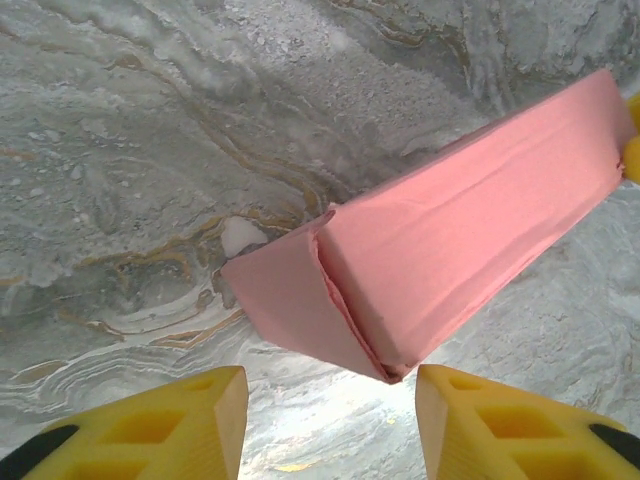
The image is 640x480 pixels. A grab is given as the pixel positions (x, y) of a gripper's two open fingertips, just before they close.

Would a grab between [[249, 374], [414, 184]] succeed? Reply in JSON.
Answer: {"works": false, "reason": "finger_hits_object"}

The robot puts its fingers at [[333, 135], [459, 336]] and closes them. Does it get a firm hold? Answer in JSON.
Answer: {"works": true}

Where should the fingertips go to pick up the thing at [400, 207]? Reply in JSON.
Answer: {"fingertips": [[356, 125], [505, 294]]}

